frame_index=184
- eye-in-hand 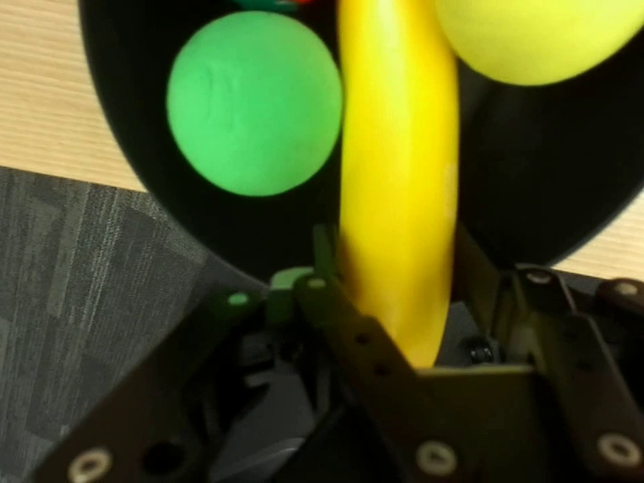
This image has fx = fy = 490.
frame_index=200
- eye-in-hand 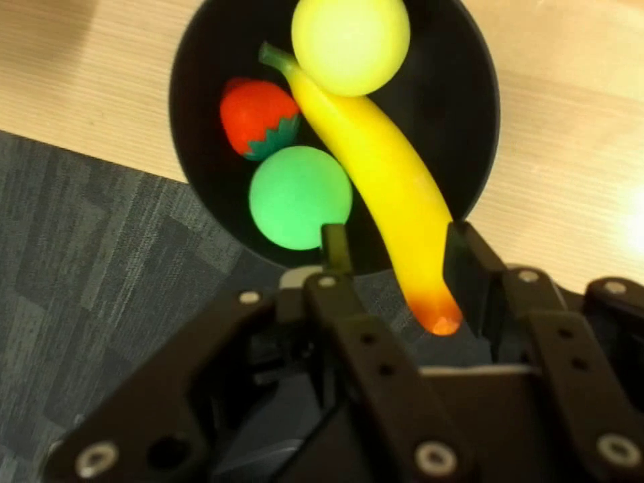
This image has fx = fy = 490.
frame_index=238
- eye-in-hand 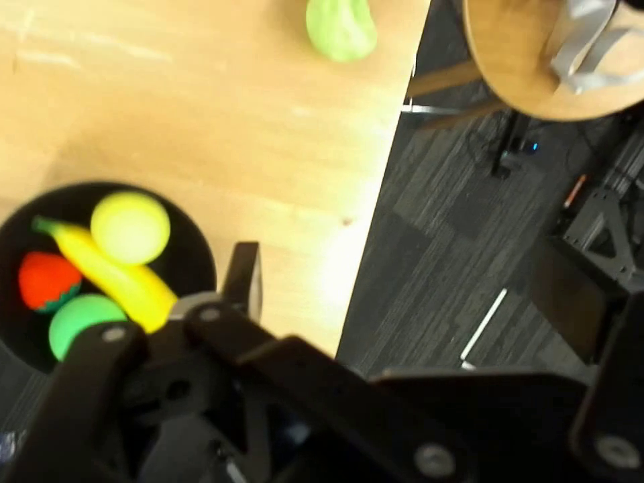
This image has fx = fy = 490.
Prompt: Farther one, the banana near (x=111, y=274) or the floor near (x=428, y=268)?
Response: The floor, by depth.

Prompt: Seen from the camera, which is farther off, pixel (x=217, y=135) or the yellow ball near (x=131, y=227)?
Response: Pixel (x=217, y=135) lies farther out.

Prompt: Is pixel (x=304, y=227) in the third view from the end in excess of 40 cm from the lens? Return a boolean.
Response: False

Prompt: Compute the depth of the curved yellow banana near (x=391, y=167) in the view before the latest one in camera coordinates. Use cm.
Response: That's 24.8 cm.

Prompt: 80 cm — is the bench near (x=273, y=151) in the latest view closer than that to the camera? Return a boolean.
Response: True

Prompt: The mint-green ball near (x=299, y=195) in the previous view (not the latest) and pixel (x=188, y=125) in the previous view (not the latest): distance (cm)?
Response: Looks like 8.3 cm.

